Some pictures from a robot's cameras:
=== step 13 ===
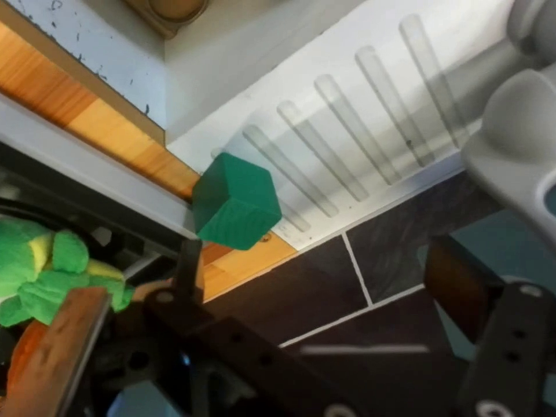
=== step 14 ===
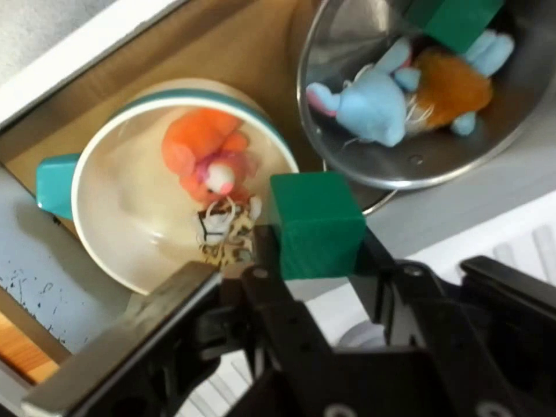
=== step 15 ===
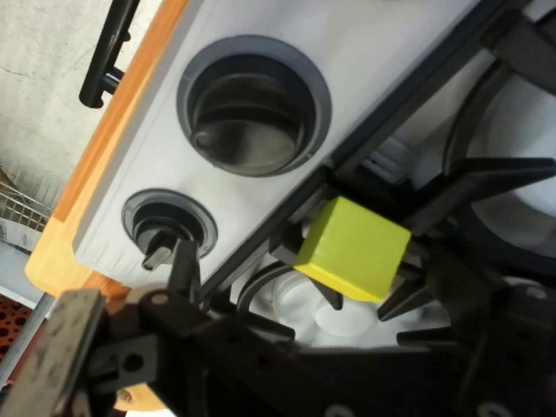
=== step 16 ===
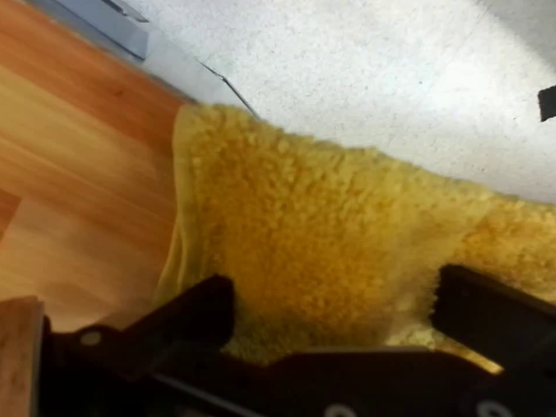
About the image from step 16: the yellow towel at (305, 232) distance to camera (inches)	5
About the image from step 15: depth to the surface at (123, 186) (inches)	8
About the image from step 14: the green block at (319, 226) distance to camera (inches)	6
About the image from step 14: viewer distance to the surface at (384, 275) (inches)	5
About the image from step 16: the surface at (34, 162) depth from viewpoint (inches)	4
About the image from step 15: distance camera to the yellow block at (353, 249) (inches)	6
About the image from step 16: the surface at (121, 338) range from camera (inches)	4
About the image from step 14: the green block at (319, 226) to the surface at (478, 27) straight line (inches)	6
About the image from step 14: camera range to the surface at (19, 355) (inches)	9
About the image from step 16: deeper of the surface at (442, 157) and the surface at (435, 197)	surface at (442, 157)
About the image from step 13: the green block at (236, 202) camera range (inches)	7
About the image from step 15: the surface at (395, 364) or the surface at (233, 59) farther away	surface at (233, 59)
